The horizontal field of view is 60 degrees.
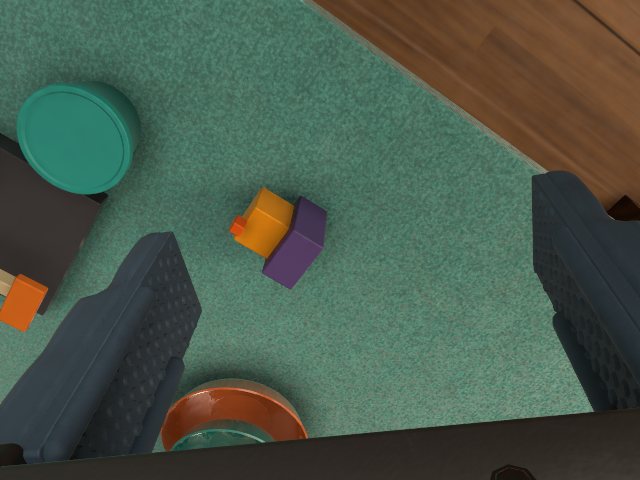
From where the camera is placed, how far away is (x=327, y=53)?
520 millimetres

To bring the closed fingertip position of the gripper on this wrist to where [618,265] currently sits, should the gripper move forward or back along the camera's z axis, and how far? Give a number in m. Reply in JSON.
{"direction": "back", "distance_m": 0.054}

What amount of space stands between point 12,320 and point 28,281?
0.05 m

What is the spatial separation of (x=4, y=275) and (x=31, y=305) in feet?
0.14

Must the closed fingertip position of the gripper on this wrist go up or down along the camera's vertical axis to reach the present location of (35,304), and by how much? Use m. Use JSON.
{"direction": "down", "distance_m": 0.060}

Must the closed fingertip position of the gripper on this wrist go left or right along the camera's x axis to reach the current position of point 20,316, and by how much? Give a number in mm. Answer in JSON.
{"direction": "left", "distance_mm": 304}

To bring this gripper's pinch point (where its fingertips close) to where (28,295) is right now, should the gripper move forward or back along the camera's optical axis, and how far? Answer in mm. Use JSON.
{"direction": "forward", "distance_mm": 382}

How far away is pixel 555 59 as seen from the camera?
1223mm

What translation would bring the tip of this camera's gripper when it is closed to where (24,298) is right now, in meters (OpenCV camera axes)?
(-0.294, 0.054, 0.384)

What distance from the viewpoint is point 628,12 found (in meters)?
1.17

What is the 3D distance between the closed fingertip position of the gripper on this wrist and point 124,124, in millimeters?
410

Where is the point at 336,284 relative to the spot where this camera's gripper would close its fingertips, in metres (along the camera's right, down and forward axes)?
(0.010, 0.049, 0.492)

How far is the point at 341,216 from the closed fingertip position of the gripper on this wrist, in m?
0.45

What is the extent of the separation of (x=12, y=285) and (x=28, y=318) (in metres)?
0.04

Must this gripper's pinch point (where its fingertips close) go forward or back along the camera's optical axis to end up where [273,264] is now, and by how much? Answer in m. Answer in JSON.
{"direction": "forward", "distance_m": 0.388}

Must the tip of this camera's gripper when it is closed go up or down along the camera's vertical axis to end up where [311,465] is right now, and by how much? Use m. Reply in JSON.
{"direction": "down", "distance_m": 0.023}

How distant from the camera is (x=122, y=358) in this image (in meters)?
0.11

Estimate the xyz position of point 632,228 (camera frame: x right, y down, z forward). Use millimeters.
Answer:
(61, -2, 109)

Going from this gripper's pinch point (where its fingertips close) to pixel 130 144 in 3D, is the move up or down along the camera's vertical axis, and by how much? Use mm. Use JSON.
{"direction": "up", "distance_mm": 90}

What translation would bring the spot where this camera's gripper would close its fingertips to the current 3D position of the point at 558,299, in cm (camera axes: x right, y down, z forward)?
(4.7, 1.2, -2.3)
